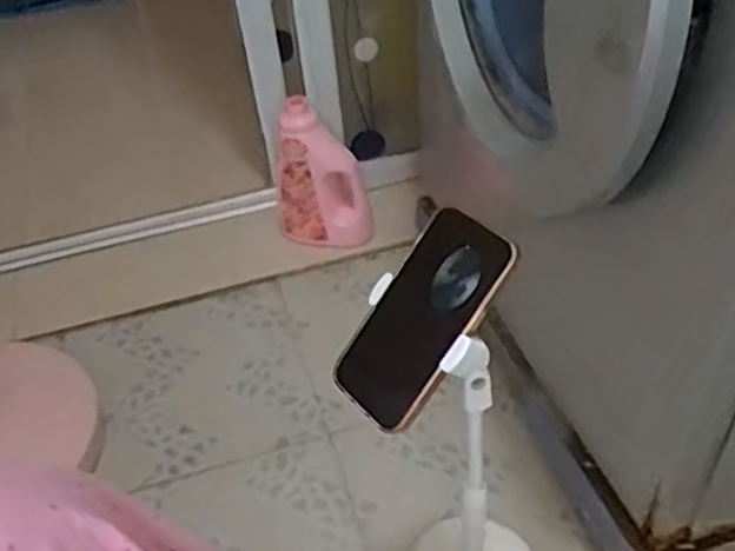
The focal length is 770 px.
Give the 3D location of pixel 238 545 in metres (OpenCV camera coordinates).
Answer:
(-0.133, 0.279, 0.799)

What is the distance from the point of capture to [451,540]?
757 millimetres

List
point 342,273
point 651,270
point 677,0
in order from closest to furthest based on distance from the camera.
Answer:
point 677,0 < point 651,270 < point 342,273

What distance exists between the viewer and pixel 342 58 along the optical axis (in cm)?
106.4

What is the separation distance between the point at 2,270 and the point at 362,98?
0.600 metres

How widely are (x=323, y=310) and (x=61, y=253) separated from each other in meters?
0.458

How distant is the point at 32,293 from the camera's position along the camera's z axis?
1.207 m

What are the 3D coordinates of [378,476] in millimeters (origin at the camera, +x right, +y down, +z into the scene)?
(12, 216, 832)

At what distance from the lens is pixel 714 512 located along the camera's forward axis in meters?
0.642

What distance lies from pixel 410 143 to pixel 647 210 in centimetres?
74.5

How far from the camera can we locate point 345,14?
1.035 metres

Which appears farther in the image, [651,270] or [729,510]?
[729,510]

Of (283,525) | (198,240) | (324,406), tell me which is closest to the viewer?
(283,525)

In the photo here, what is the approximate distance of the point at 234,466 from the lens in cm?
86.3

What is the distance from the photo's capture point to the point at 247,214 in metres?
1.281

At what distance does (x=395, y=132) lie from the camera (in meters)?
1.211

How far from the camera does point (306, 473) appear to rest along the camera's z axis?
0.853m

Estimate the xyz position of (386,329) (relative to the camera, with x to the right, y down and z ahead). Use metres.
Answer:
(0.022, 0.060, 0.867)

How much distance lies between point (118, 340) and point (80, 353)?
0.198 feet

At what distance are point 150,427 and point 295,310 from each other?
0.834 ft

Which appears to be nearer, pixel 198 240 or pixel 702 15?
pixel 702 15

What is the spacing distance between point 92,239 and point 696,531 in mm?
946

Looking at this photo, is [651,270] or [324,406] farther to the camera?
[324,406]
